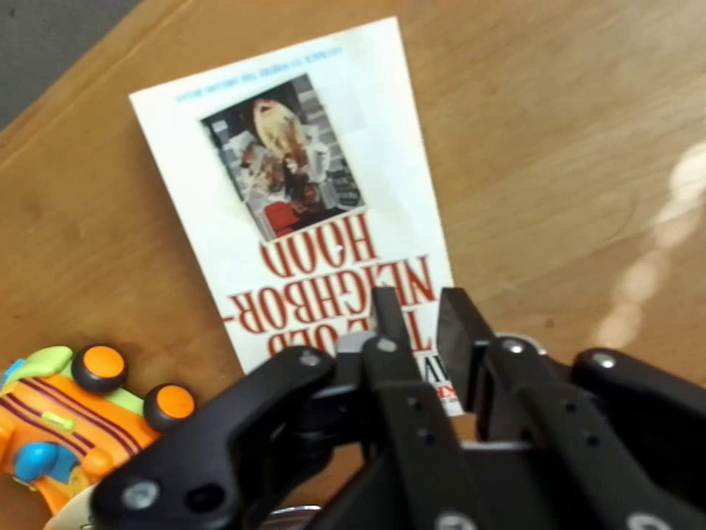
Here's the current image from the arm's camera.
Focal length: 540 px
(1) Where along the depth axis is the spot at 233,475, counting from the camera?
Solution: about 9.0cm
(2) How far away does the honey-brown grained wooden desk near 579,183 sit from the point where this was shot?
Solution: about 22.8cm
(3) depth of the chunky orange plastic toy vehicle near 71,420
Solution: about 26.3cm
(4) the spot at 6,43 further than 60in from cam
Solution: nope
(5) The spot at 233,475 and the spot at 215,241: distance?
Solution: about 15.9cm
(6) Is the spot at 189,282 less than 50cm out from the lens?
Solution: yep
